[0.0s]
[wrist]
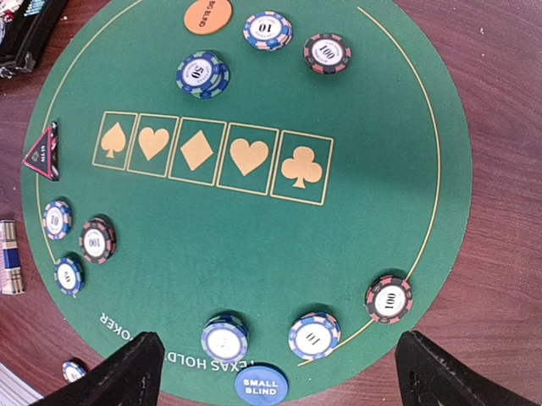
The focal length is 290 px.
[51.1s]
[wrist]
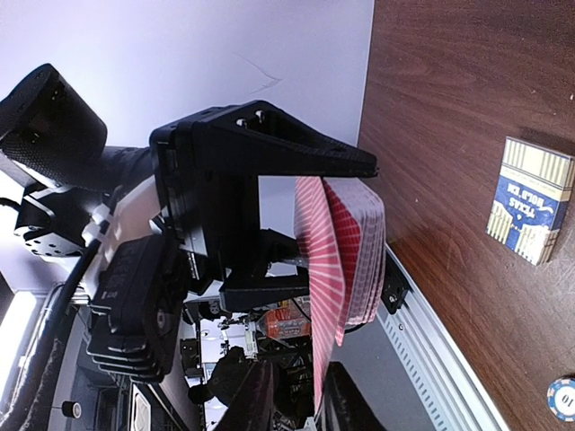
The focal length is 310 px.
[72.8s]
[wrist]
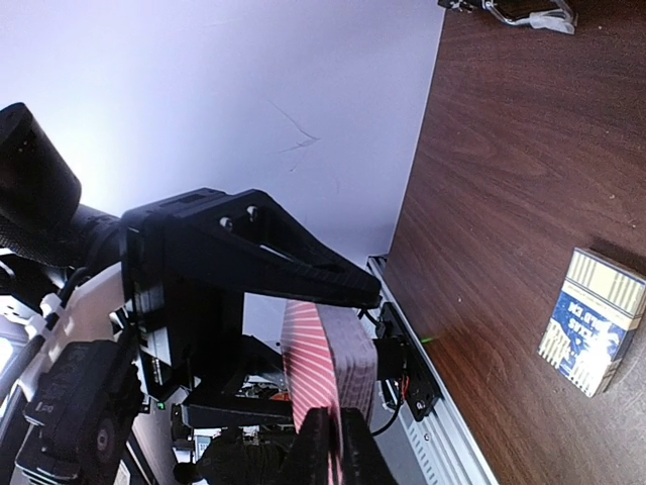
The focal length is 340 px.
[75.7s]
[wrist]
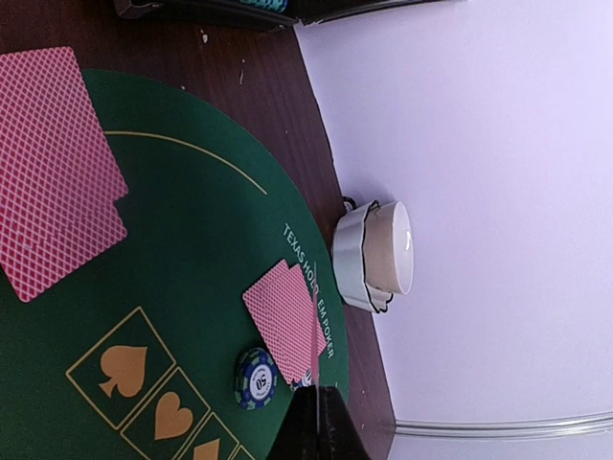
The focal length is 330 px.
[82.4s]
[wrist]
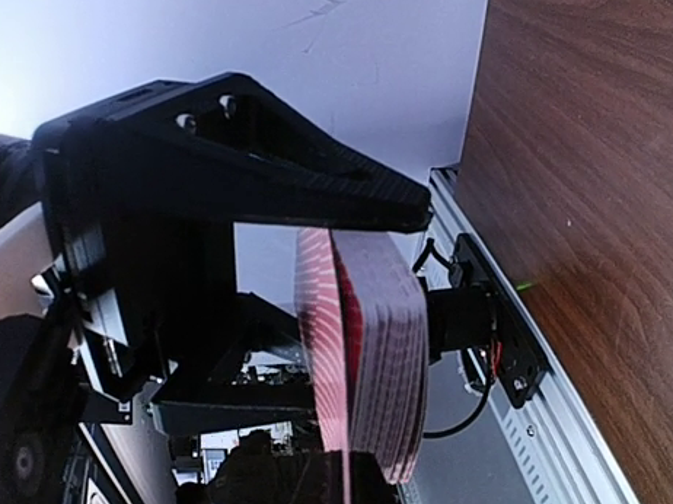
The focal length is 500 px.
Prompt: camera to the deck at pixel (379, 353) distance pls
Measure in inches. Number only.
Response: 3.7

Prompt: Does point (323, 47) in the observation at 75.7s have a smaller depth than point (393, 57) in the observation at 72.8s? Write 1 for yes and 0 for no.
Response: 1

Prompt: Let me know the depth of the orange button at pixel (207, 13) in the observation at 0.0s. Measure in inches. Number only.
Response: 9.4

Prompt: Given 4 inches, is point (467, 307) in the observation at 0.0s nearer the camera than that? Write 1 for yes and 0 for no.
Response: 0

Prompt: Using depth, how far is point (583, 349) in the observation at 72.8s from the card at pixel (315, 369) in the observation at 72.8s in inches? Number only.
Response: 8.0

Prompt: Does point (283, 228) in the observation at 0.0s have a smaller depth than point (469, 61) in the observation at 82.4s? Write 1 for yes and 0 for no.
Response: 1

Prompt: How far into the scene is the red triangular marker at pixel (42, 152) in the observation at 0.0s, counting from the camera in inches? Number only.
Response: 9.5

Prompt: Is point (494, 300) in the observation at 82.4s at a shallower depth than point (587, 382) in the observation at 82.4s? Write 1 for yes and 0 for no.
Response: 0

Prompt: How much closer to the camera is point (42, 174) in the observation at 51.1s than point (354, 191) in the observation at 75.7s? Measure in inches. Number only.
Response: 12.3

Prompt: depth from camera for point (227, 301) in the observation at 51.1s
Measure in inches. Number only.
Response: 6.4

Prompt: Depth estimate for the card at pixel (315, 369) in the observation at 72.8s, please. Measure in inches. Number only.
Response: 4.4

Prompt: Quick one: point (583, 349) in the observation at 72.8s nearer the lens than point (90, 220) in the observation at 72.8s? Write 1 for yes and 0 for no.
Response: 0

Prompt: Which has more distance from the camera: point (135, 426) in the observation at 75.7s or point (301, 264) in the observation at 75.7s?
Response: point (301, 264) in the observation at 75.7s

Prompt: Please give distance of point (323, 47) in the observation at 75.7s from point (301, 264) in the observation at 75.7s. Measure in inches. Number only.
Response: 10.9

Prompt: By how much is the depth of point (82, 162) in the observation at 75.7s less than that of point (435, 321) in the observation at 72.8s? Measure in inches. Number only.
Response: 11.8

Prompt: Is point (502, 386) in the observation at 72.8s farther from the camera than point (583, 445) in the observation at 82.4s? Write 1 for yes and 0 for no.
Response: 0

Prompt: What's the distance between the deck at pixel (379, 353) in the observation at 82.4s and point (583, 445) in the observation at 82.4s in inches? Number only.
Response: 13.2

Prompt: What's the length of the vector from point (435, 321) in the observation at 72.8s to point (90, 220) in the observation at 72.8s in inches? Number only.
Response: 15.6

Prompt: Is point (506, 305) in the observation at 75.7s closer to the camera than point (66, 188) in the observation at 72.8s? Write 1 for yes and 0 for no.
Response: 0

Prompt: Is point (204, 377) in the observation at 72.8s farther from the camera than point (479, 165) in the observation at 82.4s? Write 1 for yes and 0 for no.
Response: 0

